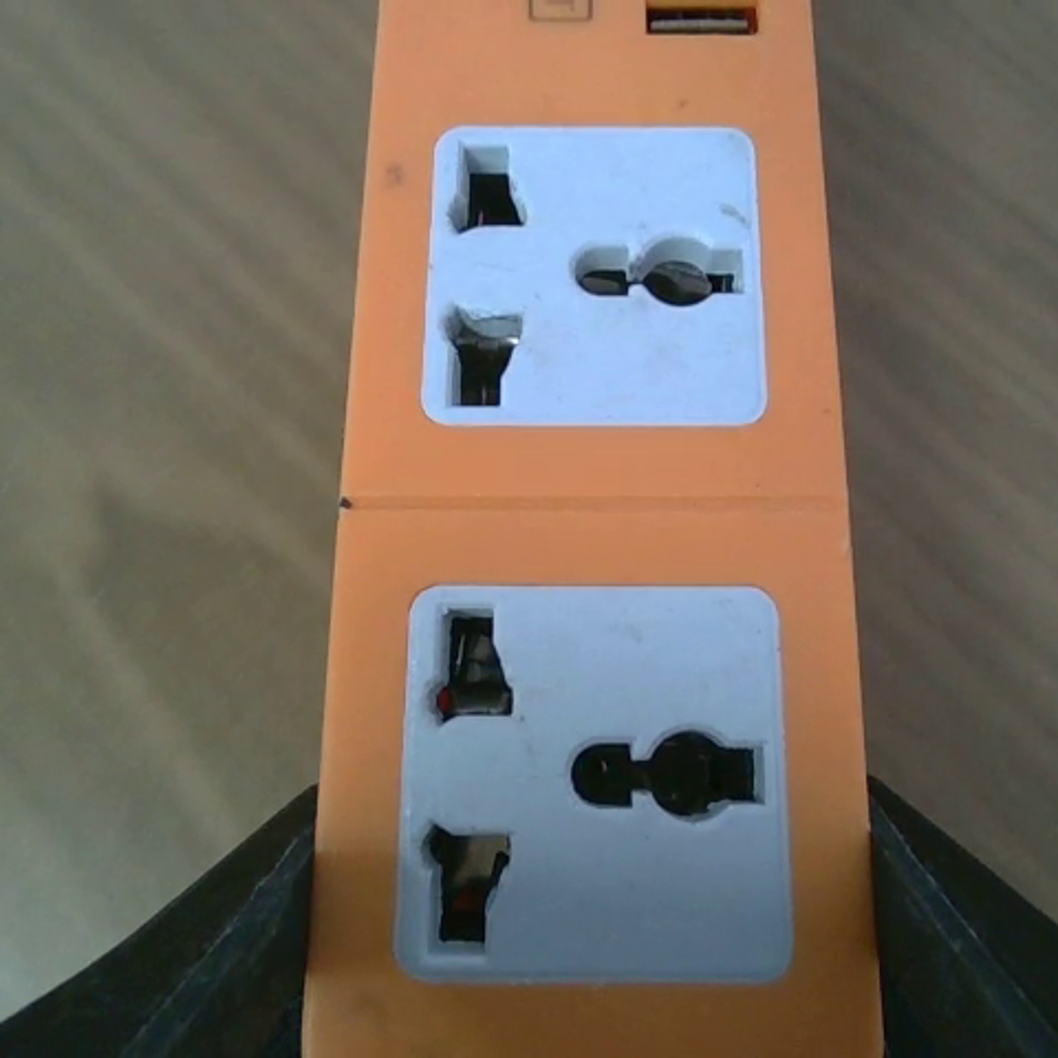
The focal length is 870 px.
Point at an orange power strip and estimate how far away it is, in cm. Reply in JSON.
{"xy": [596, 530], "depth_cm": 8.3}
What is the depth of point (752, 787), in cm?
7.9
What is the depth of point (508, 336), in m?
0.091
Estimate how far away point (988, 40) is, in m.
0.133
